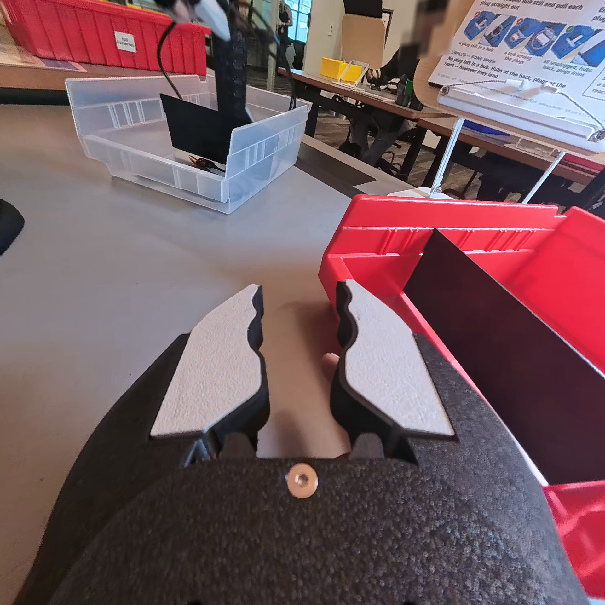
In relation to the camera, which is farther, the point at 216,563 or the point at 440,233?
the point at 440,233

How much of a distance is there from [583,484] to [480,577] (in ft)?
0.54

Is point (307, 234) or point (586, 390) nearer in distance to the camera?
point (586, 390)

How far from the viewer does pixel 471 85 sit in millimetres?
351

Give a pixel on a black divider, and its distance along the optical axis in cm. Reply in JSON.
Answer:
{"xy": [491, 344], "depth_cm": 19.5}

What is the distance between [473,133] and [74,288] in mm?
1797

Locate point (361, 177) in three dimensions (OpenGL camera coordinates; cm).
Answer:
(12.4, 26.4, -53.4)

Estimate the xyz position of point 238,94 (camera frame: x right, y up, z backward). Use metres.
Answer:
(-0.091, 0.293, -0.357)

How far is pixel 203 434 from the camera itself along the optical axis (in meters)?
0.06

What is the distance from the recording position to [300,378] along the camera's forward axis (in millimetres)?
195

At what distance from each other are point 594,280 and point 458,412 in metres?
0.33

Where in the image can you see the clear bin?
(202,183)

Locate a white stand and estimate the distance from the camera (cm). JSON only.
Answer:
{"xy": [514, 110], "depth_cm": 31.4}

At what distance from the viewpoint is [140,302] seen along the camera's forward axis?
0.714ft

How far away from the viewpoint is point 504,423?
191mm

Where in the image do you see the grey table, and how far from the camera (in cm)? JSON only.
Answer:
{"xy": [130, 294], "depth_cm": 22.2}

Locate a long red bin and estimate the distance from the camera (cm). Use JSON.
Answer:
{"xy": [98, 36], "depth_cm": 57.0}

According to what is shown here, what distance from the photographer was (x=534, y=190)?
0.38 metres

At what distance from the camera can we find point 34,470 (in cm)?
13.2

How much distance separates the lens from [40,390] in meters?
0.16

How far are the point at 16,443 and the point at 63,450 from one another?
0.03 metres

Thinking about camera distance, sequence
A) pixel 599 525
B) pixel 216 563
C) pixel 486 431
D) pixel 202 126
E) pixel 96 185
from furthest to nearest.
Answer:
pixel 202 126
pixel 96 185
pixel 599 525
pixel 486 431
pixel 216 563
